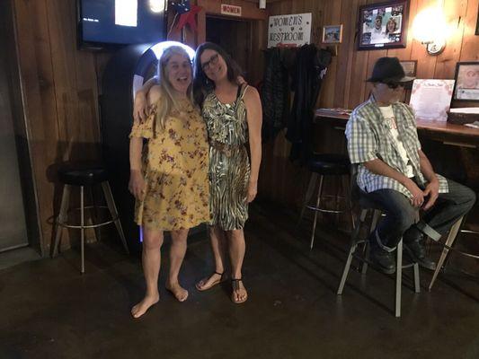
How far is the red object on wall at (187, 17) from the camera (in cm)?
298.6
